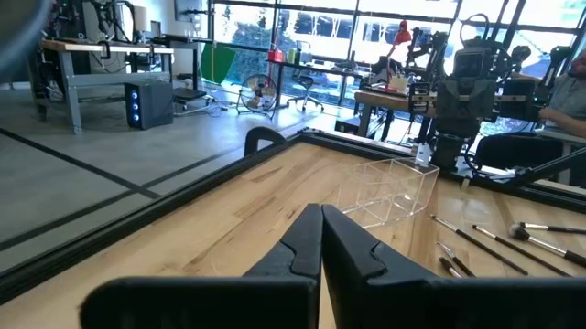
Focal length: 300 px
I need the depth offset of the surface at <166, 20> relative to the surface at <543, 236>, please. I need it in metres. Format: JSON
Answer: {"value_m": 3.57}
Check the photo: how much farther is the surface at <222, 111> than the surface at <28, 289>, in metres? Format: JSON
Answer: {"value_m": 4.17}
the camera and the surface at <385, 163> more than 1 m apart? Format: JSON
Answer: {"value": false}
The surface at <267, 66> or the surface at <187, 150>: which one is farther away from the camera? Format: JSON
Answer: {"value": "surface at <267, 66>"}
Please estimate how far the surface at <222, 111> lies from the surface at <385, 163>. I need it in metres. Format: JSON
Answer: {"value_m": 4.03}
